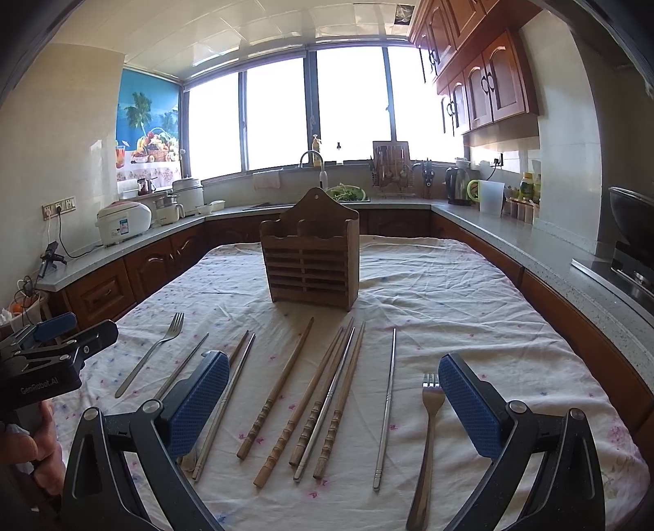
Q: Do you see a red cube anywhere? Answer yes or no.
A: no
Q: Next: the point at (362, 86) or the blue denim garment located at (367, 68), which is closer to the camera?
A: not in this picture
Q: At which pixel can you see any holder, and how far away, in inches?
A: (311, 262), 15.0 inches
